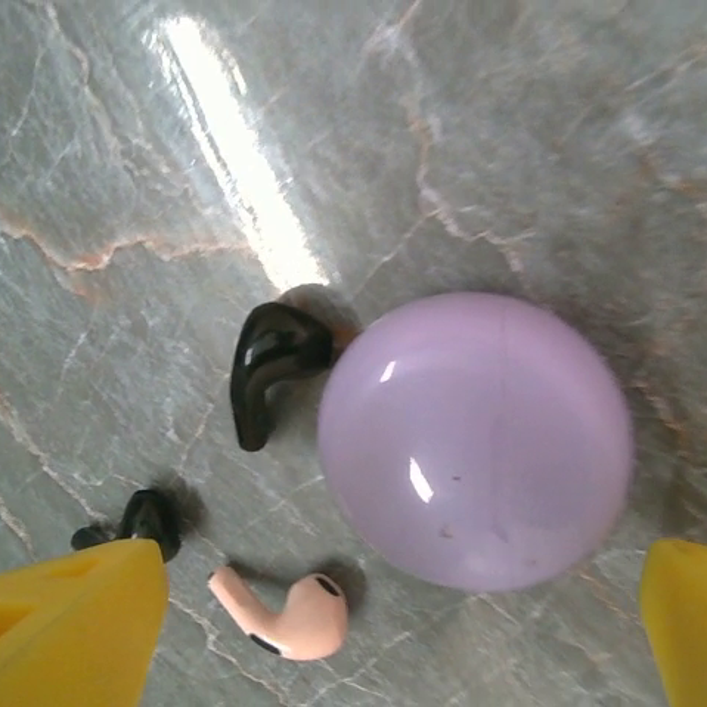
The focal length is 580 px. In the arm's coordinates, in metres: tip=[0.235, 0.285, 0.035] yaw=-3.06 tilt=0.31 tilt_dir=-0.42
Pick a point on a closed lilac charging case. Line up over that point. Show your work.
Closed lilac charging case: pixel (476, 439)
Spot straight below the gripper: (429, 501)
Offset right in the picture ≈ 0.011 m
Offset up in the picture ≈ 0.024 m
Picture right, in the arm's axes = (cos(yaw), sin(yaw)) = (cos(-3.06), sin(-3.06)) = (-0.997, -0.082)
Picture up, in the arm's axes = (-sin(yaw), cos(yaw)) = (0.082, -0.997)
Move = offset right · picture right + offset up · picture up = 0.011 · (-0.997, -0.082) + 0.024 · (0.082, -0.997) = (-0.009, -0.025) m
Goal = tip + move = (0.235, 0.285) + (-0.009, -0.025) = (0.226, 0.260) m
Length of the move = √((-0.009)² + (-0.025)²) = 0.027 m
Lined up to begin with (within 0.02 m)? 0.027 ≥ 0.02, so no
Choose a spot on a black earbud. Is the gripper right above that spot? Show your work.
Black earbud: pixel (269, 372)
Spot straight below the gripper: (429, 501)
Offset right in the picture ≈ -0.026 m
Offset up in the picture ≈ 0.028 m
Picture right, in the arm's axes = (cos(yaw), sin(yaw)) = (cos(-3.06), sin(-3.06)) = (-0.997, -0.082)
Picture up, in the arm's axes = (-sin(yaw), cos(yaw)) = (0.082, -0.997)
Move = offset right · picture right + offset up · picture up = -0.026 · (-0.997, -0.082) + 0.028 · (0.082, -0.997) = (0.028, -0.026) m
Goal = tip + move = (0.235, 0.285) + (0.028, -0.026) = (0.263, 0.259) m
Length of the move = √(0.028² + (-0.026)²) = 0.038 m
Lined up (within 0.02 m)? 0.038 ≥ 0.02, so no
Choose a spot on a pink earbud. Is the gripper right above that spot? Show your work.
Pink earbud: pixel (291, 613)
Spot straight below the gripper: (429, 501)
Offset right in the picture ≈ -0.027 m
Offset up in the picture ≈ -0.025 m
Picture right, in the arm's axes = (cos(yaw), sin(yaw)) = (cos(-3.06), sin(-3.06)) = (-0.997, -0.082)
Picture up, in the arm's axes = (-sin(yaw), cos(yaw)) = (0.082, -0.997)
Move = offset right · picture right + offset up · picture up = -0.027 · (-0.997, -0.082) + (-0.025) · (0.082, -0.997) = (0.025, 0.027) m
Goal = tip + move = (0.235, 0.285) + (0.025, 0.027) = (0.260, 0.312) m
Length of the move = √(0.025² + 0.027²) = 0.037 m
Lined up (within 0.02 m)? 0.037 ≥ 0.02, so no
